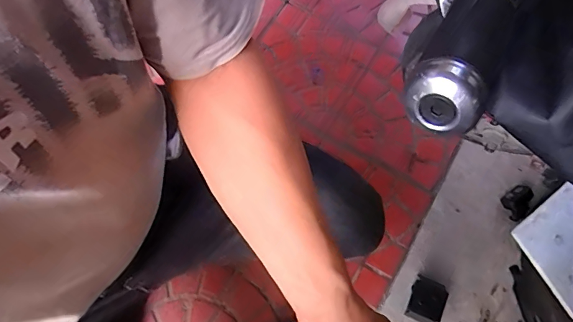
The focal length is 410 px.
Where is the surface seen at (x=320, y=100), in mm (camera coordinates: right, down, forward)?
(78, -133, 899)

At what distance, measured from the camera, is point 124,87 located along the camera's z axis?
31.1 cm

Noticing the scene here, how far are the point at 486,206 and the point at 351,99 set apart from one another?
35.6 cm

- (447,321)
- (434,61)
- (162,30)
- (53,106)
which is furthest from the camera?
(447,321)

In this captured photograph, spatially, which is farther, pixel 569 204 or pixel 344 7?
pixel 344 7

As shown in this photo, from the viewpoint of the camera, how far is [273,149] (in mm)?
363

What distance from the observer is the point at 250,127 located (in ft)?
1.185

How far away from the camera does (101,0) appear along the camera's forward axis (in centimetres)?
24.2

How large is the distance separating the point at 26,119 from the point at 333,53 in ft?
2.465

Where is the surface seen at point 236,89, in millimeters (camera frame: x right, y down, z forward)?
(-41, -60, 355)

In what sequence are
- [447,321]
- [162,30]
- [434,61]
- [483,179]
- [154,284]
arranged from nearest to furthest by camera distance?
[434,61] → [162,30] → [154,284] → [447,321] → [483,179]

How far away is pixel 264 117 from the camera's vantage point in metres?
0.360

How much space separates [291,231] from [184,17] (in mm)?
194

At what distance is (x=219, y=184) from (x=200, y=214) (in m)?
0.148

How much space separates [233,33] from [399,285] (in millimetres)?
576

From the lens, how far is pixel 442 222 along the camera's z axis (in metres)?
0.779

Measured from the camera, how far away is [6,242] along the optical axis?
11.77 inches

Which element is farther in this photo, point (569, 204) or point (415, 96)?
point (569, 204)

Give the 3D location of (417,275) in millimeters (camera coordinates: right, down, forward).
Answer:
(243, 212, 748)

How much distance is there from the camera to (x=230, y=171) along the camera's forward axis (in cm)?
37.6

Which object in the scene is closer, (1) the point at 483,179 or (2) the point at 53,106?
(2) the point at 53,106

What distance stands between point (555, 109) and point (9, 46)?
304 mm

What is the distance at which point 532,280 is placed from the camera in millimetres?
667
